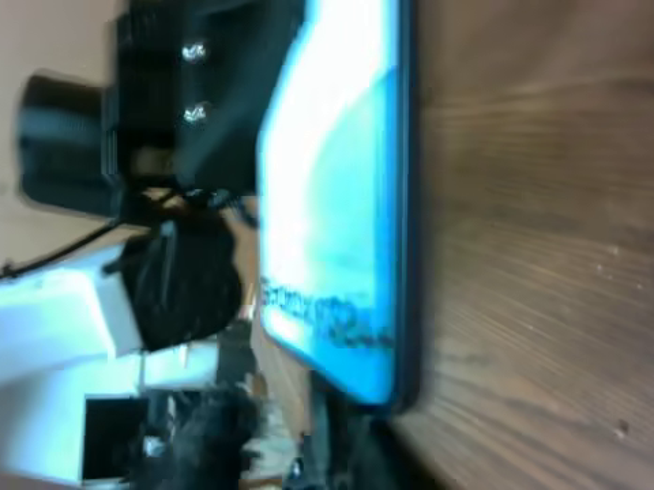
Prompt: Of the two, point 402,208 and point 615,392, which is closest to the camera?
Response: Point 402,208

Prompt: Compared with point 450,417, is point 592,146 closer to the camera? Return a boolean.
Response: True

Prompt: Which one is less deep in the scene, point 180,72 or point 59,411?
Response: Point 180,72

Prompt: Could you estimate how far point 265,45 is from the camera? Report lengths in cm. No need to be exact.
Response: Roughly 10 centimeters

